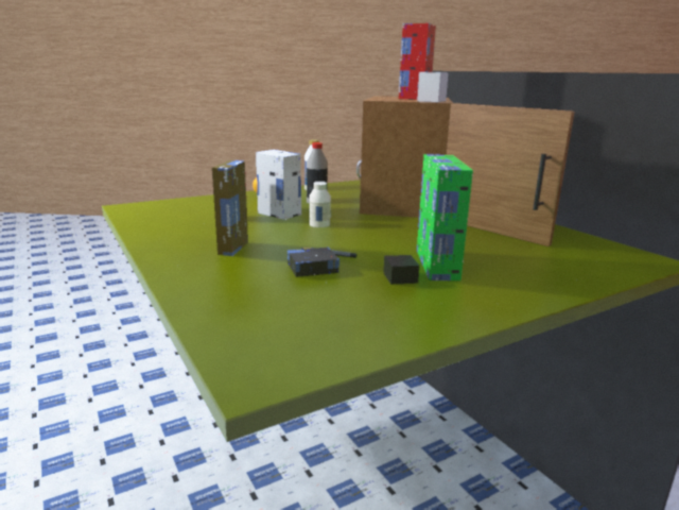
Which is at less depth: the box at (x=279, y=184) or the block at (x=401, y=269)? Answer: the block
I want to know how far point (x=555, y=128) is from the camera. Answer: 104 centimeters
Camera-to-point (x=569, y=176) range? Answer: 140 centimeters
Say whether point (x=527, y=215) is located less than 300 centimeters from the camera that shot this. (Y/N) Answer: Y
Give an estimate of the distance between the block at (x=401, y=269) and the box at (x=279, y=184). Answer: 49 centimeters
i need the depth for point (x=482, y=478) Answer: 163 centimeters
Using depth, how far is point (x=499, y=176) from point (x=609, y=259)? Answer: 29 centimeters
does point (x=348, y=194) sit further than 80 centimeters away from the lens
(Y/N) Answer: Y
